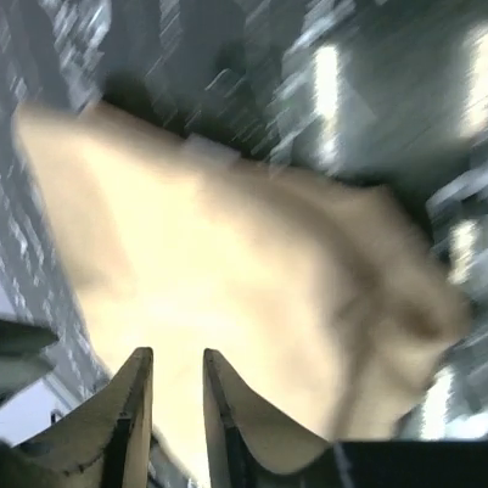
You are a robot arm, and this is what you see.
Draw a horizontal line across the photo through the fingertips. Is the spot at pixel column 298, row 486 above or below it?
below
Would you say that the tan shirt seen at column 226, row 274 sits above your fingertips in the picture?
yes
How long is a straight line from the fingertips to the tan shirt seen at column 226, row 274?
5.7 centimetres
